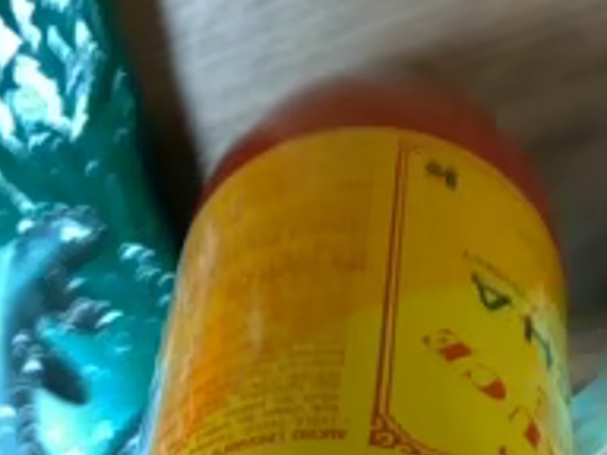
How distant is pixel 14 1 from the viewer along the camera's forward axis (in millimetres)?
210

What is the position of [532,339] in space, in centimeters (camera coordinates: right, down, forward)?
(2.6, 1.3, 11.6)

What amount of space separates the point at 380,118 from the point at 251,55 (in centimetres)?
8.0

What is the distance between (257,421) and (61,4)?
0.438 ft

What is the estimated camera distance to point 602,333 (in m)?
0.207

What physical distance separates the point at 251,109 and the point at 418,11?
1.61 inches

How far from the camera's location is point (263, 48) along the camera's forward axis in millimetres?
211

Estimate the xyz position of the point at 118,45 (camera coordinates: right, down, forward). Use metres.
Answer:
(-0.037, -0.036, 0.212)

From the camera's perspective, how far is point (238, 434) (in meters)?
0.098

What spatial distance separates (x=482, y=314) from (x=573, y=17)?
94mm

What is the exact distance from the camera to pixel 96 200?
22.1 cm

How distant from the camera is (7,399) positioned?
24.7 cm

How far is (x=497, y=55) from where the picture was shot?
0.195 meters

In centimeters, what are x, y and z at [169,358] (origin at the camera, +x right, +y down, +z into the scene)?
(-1.6, 1.6, 12.5)

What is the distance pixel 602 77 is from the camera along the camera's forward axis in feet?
0.623

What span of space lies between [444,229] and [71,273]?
0.129m

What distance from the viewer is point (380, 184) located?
125 mm
